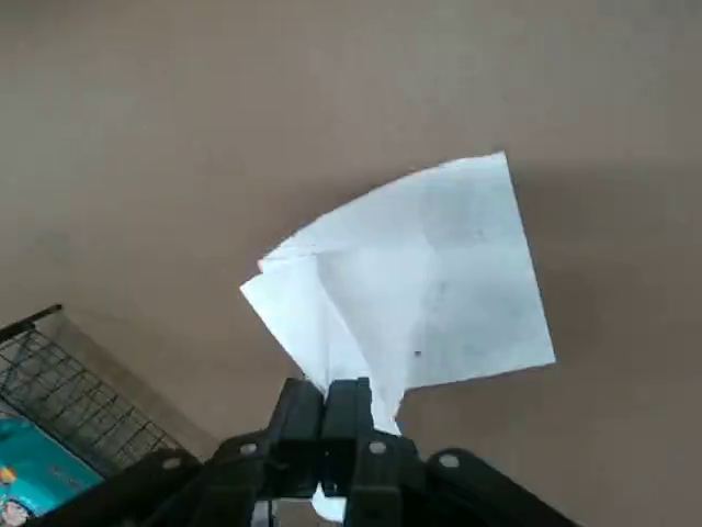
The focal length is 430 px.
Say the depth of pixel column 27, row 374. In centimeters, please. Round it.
Its depth is about 31cm.

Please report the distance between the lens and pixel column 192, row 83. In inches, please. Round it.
Close to 8in.

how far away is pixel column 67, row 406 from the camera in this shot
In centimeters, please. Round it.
I'd estimate 31cm.

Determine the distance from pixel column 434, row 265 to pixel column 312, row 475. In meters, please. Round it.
Around 0.13m.

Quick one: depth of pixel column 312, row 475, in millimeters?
Pixel column 312, row 475 sits about 110mm away.

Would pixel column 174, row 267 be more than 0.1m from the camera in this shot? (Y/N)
Y

